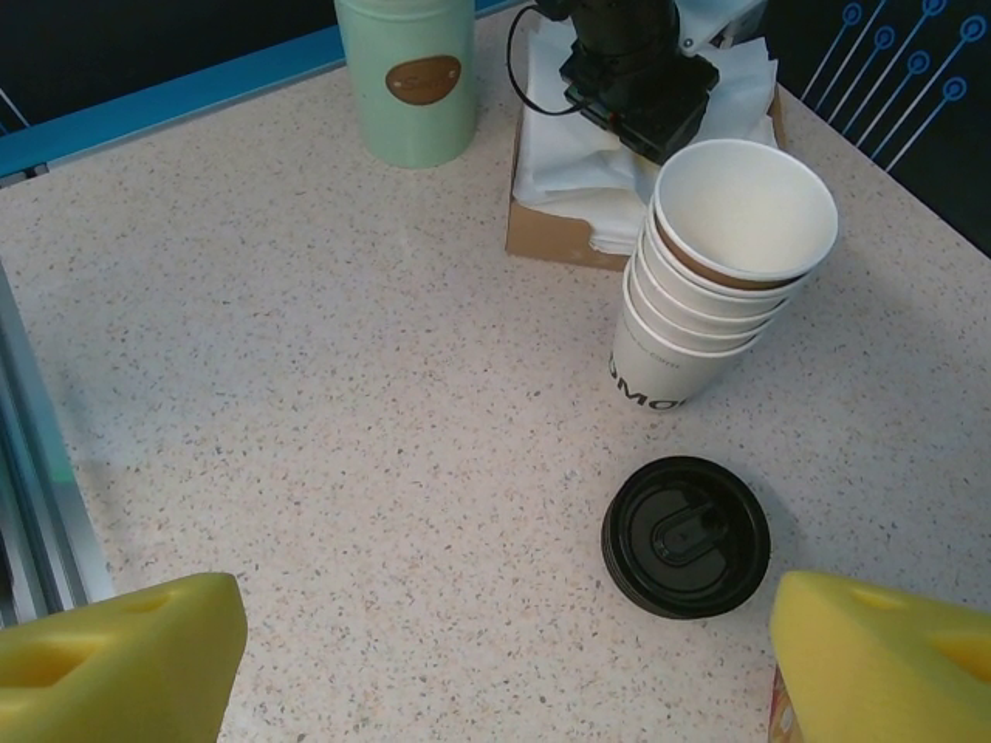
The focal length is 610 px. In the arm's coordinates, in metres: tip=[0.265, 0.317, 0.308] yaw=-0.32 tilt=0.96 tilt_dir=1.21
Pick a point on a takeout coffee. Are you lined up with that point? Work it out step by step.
Takeout coffee: pixel (686, 537)
Going straight down, the gripper lands at: (475, 679)
Error right in the image ≈ 0.122 m
Error up in the image ≈ 0.073 m
Image right, in the arm's axes = (cos(yaw), sin(yaw)) = (cos(-0.32), sin(-0.32)) = (0.949, -0.315)
Image up, in the arm's axes = (-sin(yaw), cos(yaw)) = (0.315, 0.949)
Move = error right × image right + error up × image up = 0.122 × (0.949, -0.315) + 0.073 × (0.315, 0.949) = (0.139, 0.031) m
Goal = tip + move = (0.265, 0.317) + (0.139, 0.031) = (0.404, 0.348) m
Length of the move = √(0.139² + 0.031²) = 0.142 m
Lined up (within 0.02 m)? 0.142 ≥ 0.02, so no
